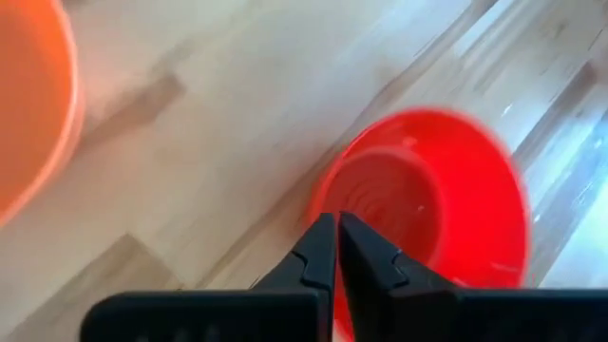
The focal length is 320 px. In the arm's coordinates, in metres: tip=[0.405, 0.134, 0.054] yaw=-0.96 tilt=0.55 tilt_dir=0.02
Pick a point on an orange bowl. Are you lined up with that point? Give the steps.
Orange bowl: pixel (41, 105)
Spot straight below the gripper: (293, 219)
Offset right in the picture ≈ -0.112 m
Offset up in the picture ≈ 0.048 m
Picture right, in the arm's axes = (cos(yaw), sin(yaw)) = (cos(-0.96), sin(-0.96)) = (0.574, -0.819)
Picture up, in the arm's axes = (-sin(yaw), cos(yaw)) = (0.819, 0.574)
Move = offset right × picture right + offset up × picture up = -0.112 × (0.574, -0.819) + 0.048 × (0.819, 0.574) = (-0.025, 0.119) m
Goal = tip + move = (0.405, 0.134) + (-0.025, 0.119) = (0.380, 0.253) m
Distance to move = √((-0.025)² + 0.119²) = 0.122 m
Lined up (within 0.02 m)? 0.122 ≥ 0.02, so no
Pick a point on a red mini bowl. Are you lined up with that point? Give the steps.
Red mini bowl: pixel (425, 162)
Spot straight below the gripper: (293, 219)
Offset right in the picture ≈ 0.078 m
Offset up in the picture ≈ 0.032 m
Picture right, in the arm's axes = (cos(yaw), sin(yaw)) = (cos(-0.96), sin(-0.96)) = (0.574, -0.819)
Picture up, in the arm's axes = (-sin(yaw), cos(yaw)) = (0.819, 0.574)
Move = offset right × picture right + offset up × picture up = 0.078 × (0.574, -0.819) + 0.032 × (0.819, 0.574) = (0.071, -0.046) m
Goal = tip + move = (0.405, 0.134) + (0.071, -0.046) = (0.476, 0.088) m
Distance to move = √(0.071² + (-0.046)²) = 0.085 m
Lined up (within 0.02 m)? 0.085 ≥ 0.02, so no
